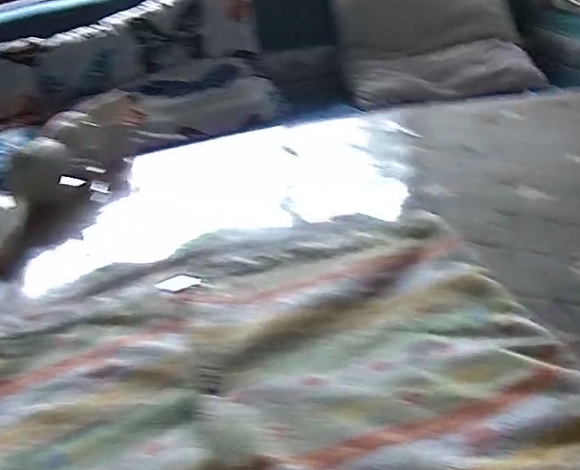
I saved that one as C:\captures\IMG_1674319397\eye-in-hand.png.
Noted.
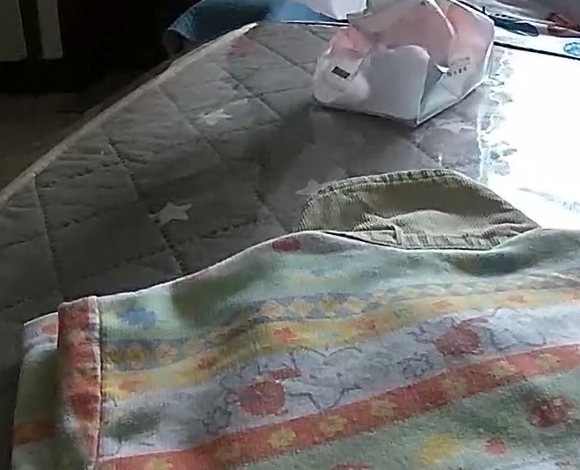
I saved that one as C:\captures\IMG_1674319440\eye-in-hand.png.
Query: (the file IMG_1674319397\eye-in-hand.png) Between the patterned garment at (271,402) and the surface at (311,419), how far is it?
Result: 21 mm
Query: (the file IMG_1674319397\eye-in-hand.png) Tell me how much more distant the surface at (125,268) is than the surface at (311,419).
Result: 132 mm
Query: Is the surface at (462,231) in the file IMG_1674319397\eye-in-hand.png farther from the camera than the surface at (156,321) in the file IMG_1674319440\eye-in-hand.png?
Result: yes
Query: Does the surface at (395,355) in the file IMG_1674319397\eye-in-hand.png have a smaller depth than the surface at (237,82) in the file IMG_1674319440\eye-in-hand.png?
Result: yes
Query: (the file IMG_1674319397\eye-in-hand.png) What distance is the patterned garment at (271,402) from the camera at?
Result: 286 mm
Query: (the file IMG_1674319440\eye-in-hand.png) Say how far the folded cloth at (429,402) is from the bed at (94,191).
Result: 246 mm
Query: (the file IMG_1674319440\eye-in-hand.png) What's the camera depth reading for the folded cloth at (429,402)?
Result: 192 mm
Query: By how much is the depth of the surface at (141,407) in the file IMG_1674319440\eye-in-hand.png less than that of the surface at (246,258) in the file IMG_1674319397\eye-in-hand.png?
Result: 202 mm
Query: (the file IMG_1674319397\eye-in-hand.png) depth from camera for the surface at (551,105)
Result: 698 mm
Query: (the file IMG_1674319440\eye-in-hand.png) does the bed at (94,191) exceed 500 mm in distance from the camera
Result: no
